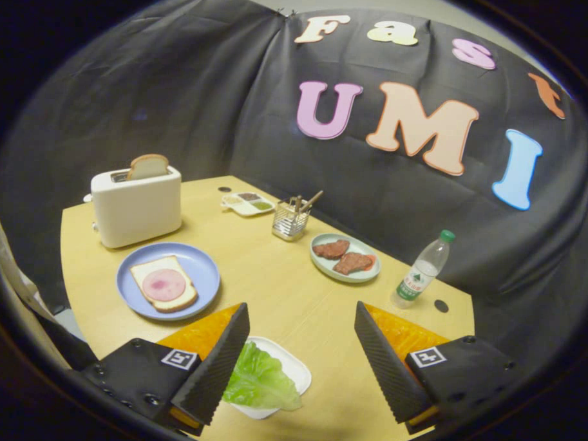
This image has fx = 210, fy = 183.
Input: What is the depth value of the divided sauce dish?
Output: ~741mm
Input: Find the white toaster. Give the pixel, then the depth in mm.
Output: (x=136, y=208), 362mm
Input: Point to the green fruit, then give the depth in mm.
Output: green fruit not visible
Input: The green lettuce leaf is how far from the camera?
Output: ~211mm
